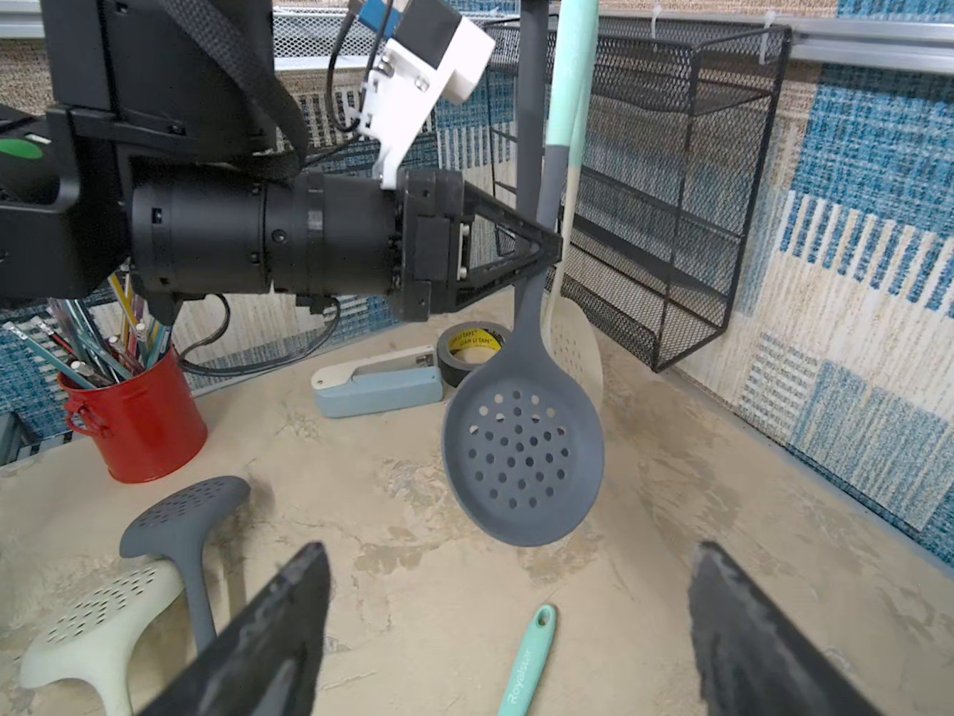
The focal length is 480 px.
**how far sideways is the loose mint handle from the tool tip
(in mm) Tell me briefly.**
From here, 8 millimeters right.

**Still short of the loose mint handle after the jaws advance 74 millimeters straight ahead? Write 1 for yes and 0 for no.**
1

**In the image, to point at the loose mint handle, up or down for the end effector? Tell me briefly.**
Go down to aim at the loose mint handle.

